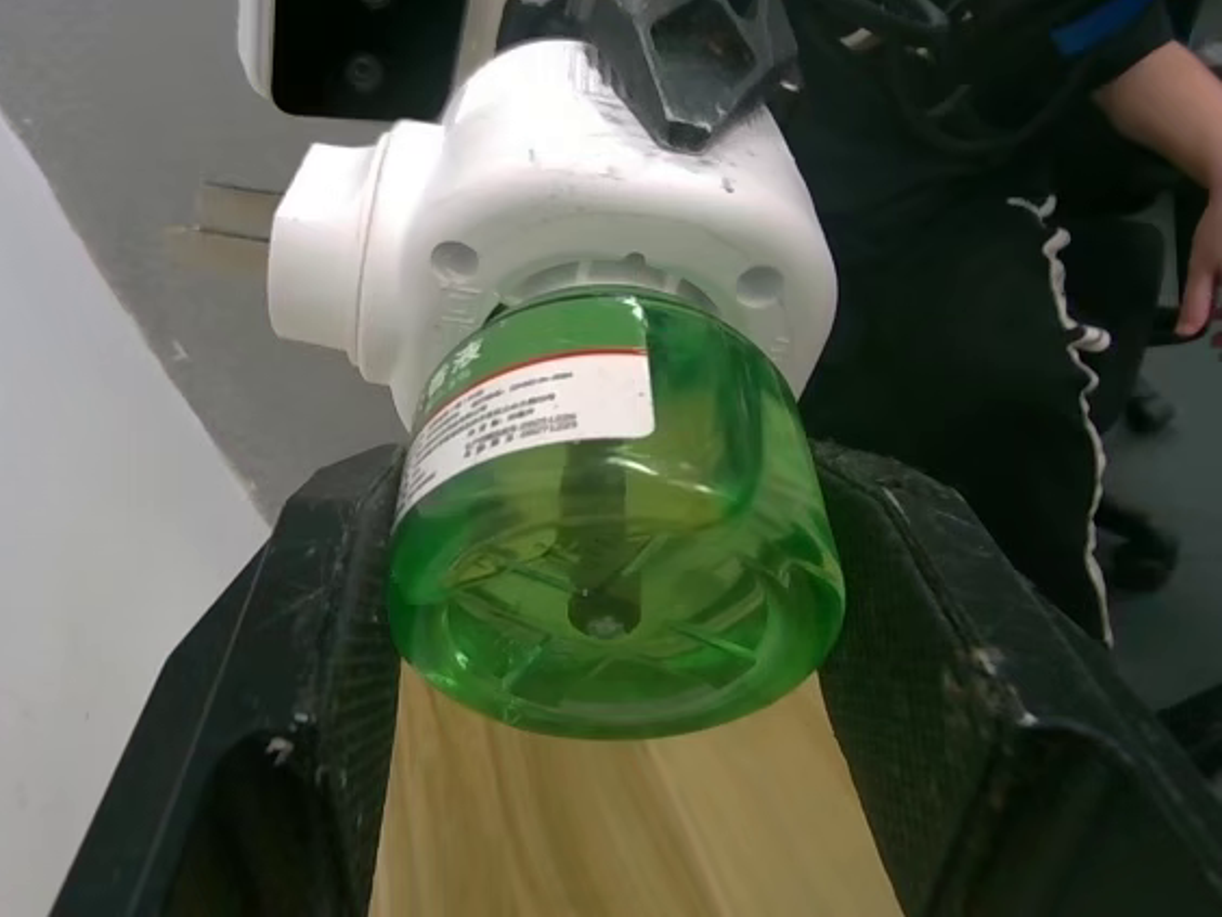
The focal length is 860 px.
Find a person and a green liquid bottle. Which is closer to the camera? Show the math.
Person: at (1136, 202), depth ≈ 88.0 cm
Green liquid bottle: at (616, 525), depth ≈ 6.9 cm
Compare the depths: 6.9 < 88.0
Answer: green liquid bottle
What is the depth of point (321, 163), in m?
0.115
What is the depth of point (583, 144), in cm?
9.2
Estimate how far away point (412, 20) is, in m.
0.175
